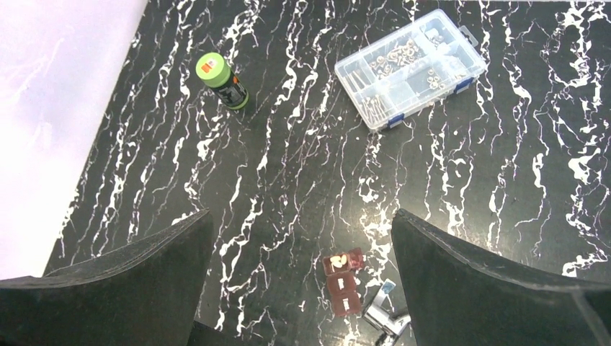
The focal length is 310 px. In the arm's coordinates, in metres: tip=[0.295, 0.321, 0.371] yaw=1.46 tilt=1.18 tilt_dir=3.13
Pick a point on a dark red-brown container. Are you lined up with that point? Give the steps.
Dark red-brown container: at (344, 285)
Going straight down, the gripper lands at: (356, 254)
Offset right in the picture ≈ -0.019 m
Offset up in the picture ≈ -0.044 m
Picture right, in the arm's axes = (cos(yaw), sin(yaw)) = (cos(1.46), sin(1.46)) = (0.111, 0.994)
Picture up, in the arm's axes = (-sin(yaw), cos(yaw)) = (-0.994, 0.111)
Move = offset right × picture right + offset up × picture up = -0.019 × (0.111, 0.994) + (-0.044) × (-0.994, 0.111) = (0.042, -0.024) m
New position = tip + move = (0.295, 0.321) + (0.042, -0.024) = (0.337, 0.297) m
Length of the move = √(0.042² + (-0.024)²) = 0.048 m
Lined up (within 0.02 m)? 0.048 ≥ 0.02, so no
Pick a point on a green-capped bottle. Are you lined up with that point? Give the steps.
Green-capped bottle: at (223, 81)
Going straight down, the gripper lands at: (356, 254)
Offset right in the picture ≈ -0.195 m
Offset up in the picture ≈ 0.273 m
Picture right, in the arm's axes = (cos(yaw), sin(yaw)) = (cos(1.46), sin(1.46)) = (0.111, 0.994)
Picture up, in the arm's axes = (-sin(yaw), cos(yaw)) = (-0.994, 0.111)
Move = offset right × picture right + offset up × picture up = -0.195 × (0.111, 0.994) + 0.273 × (-0.994, 0.111) = (-0.293, -0.164) m
New position = tip + move = (0.295, 0.321) + (-0.293, -0.164) = (0.002, 0.157) m
Length of the move = √((-0.293)² + (-0.164)²) = 0.336 m
Lined up (within 0.02 m)? 0.336 ≥ 0.02, so no
